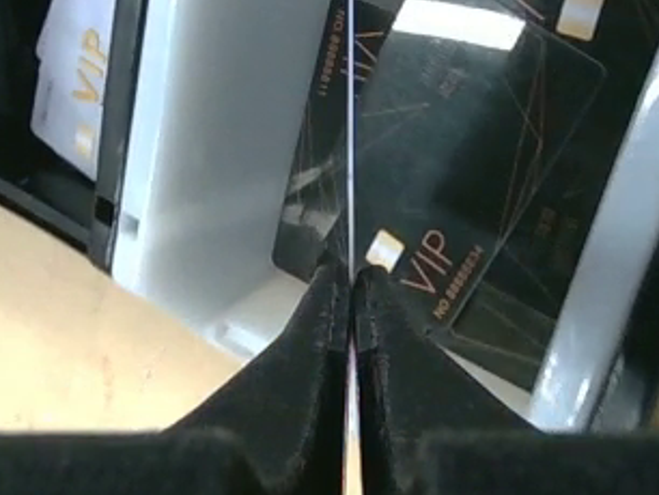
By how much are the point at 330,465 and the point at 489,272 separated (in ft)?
0.502

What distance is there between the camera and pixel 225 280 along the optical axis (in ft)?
0.804

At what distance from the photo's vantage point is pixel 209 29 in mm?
194

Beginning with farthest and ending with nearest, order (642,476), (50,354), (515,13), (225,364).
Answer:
(50,354) → (225,364) → (515,13) → (642,476)

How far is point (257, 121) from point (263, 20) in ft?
0.095

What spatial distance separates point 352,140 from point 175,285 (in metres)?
0.061

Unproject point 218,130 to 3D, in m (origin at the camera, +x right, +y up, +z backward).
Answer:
(-0.028, 0.030, -0.213)

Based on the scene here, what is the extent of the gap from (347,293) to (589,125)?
96 millimetres

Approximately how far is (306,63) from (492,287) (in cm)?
7.8

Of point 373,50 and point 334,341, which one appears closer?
point 334,341

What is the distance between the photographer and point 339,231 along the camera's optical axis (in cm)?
24.0

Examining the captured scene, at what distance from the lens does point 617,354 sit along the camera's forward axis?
147 millimetres

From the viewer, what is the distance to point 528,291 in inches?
8.55

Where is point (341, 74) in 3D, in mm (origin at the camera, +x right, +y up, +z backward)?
(3, 47, -229)

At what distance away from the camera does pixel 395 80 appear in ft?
0.719

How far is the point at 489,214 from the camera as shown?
0.216 m

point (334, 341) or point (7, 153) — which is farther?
point (7, 153)

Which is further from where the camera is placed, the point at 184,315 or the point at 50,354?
the point at 50,354

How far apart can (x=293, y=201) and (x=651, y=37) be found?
0.363ft

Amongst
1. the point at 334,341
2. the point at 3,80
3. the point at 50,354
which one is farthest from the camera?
the point at 50,354

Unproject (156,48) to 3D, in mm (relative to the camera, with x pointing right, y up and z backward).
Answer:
(-39, 46, -192)

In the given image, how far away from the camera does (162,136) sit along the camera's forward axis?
7.85 inches

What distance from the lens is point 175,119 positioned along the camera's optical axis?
0.652ft
